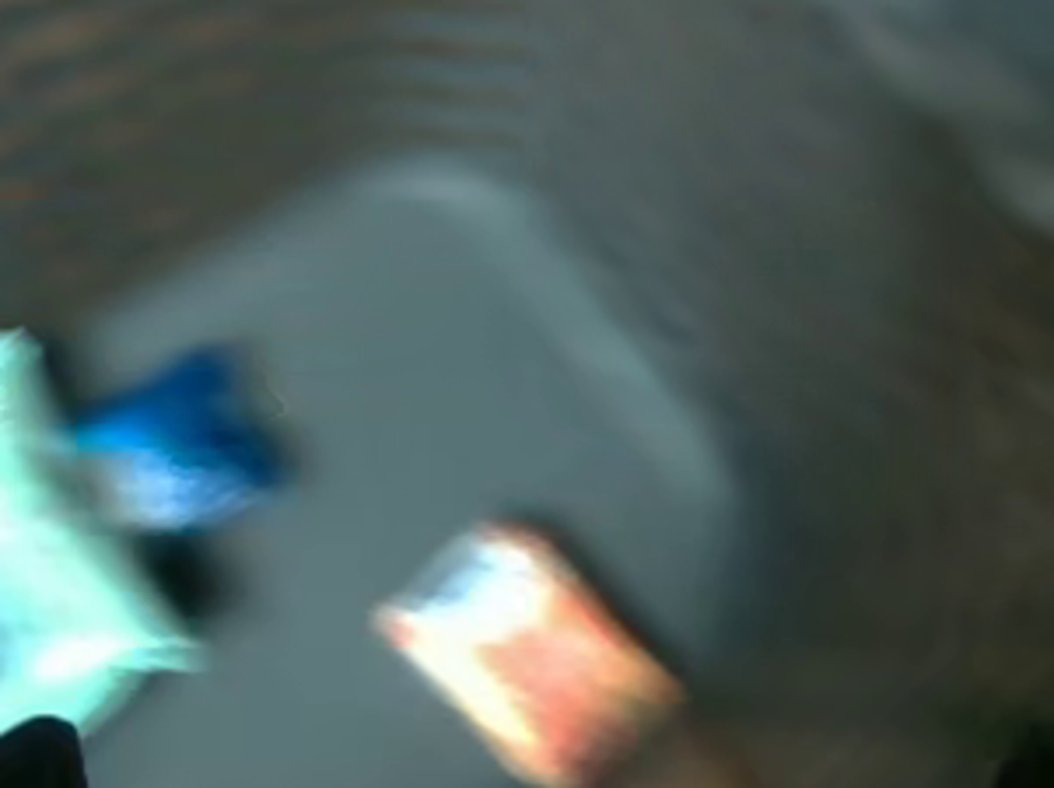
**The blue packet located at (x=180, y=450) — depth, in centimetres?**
In this image, the depth of the blue packet located at (x=180, y=450) is roughly 37.6 centimetres.

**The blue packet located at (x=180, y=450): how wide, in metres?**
The blue packet located at (x=180, y=450) has a width of 0.057 metres.

